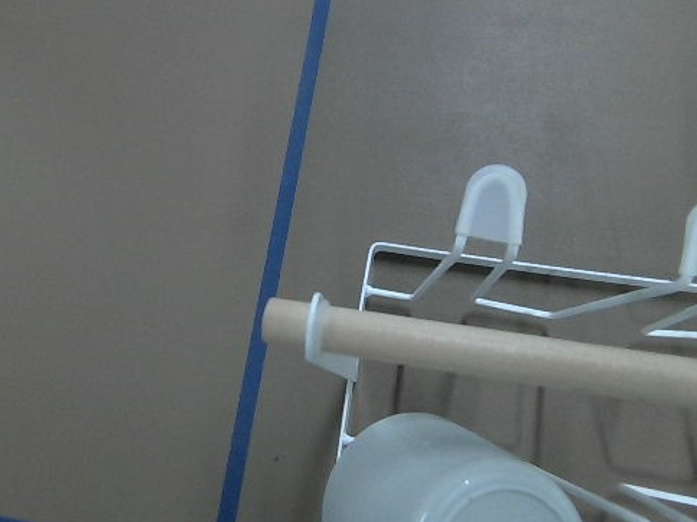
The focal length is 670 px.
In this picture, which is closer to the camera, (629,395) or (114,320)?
(629,395)

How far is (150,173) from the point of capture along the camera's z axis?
0.397 metres

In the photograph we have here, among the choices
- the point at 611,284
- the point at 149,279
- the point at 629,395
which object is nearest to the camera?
the point at 629,395

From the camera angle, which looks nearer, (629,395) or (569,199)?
(629,395)

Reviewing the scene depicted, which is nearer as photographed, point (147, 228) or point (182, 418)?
point (182, 418)

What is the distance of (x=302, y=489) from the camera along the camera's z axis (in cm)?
34.8

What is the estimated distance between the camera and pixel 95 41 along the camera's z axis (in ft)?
1.381

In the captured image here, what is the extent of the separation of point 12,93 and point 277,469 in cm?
28.6

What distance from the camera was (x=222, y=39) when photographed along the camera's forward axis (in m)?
0.413

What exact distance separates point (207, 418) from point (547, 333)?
0.187 metres

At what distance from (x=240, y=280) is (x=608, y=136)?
8.77 inches

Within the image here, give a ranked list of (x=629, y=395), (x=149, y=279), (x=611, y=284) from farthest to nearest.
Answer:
(x=149, y=279), (x=611, y=284), (x=629, y=395)

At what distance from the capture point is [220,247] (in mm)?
382

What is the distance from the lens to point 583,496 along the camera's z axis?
332 mm

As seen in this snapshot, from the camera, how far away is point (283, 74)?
0.403m

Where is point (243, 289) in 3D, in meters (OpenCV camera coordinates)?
(-0.059, 0.016, 0.375)

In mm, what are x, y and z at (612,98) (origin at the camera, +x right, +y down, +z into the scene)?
(151, -93, 379)

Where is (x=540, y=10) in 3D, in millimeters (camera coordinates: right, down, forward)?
(115, -150, 396)

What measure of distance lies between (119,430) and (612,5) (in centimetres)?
37.3

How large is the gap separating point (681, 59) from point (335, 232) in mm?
223

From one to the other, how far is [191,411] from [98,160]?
0.162m

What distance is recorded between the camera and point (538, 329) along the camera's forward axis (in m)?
0.354

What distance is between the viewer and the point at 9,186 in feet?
1.323
